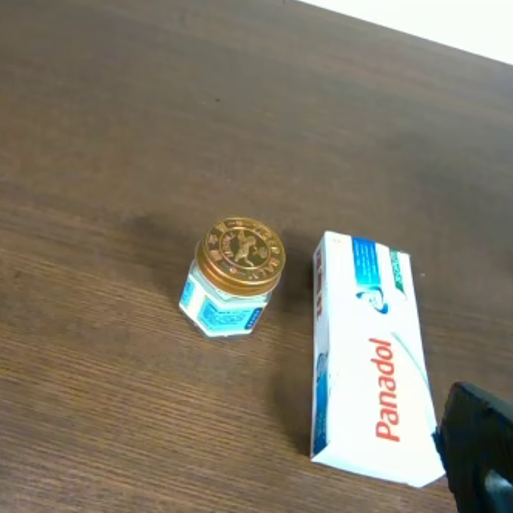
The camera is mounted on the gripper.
Relative to the gripper, how far over to the left or right is the white Panadol box located at 373,399? Use a full sentence.
The horizontal offset in the image from the tool tip to the white Panadol box located at 373,399 is 7.4 centimetres right.
How far are the gripper fingertips from the round gold-coloured disc located at 241,249? Use a full sentence.
The round gold-coloured disc located at 241,249 sits 13.4 centimetres from the gripper's fingertips.
If I'm looking through this camera, how far away is the white Panadol box located at 373,399? Use a full sentence.
The depth of the white Panadol box located at 373,399 is 21.7 centimetres.
